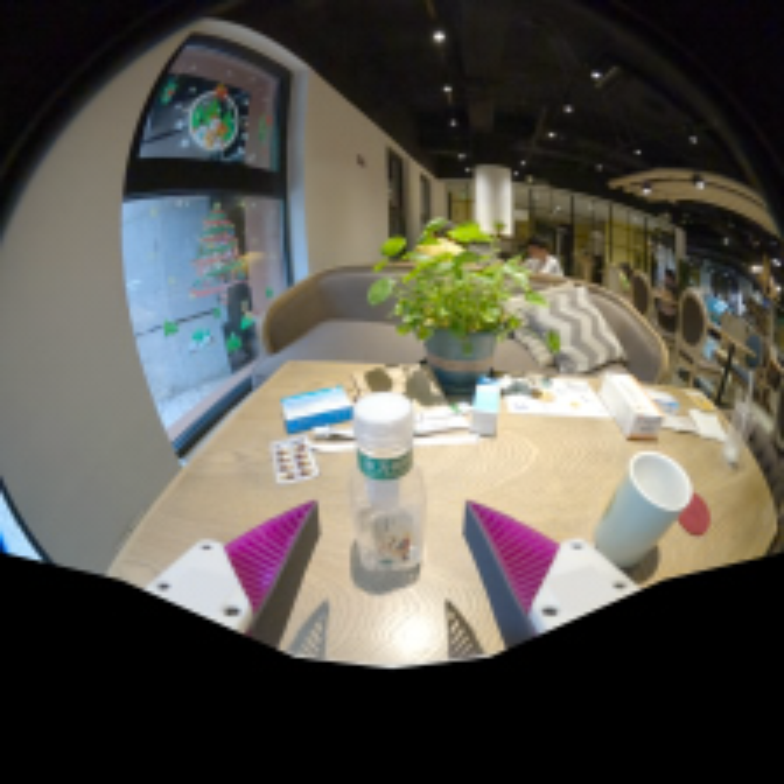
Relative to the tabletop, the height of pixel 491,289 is 18.8cm.
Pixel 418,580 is 0.0cm above the tabletop.
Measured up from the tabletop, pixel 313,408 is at 2.7cm.
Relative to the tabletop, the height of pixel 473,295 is 17.6cm.
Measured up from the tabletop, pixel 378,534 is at 6.5cm.
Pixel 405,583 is 0.0cm above the tabletop.
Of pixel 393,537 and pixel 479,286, pixel 393,537 is lower.
